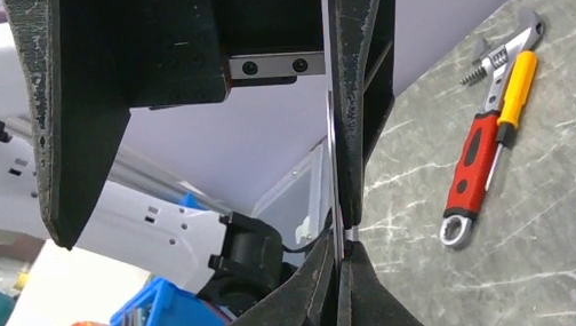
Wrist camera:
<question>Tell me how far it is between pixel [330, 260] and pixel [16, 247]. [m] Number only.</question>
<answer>3.061</answer>
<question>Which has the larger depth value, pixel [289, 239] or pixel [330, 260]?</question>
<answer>pixel [289, 239]</answer>
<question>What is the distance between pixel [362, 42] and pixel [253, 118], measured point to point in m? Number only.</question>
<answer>0.615</answer>
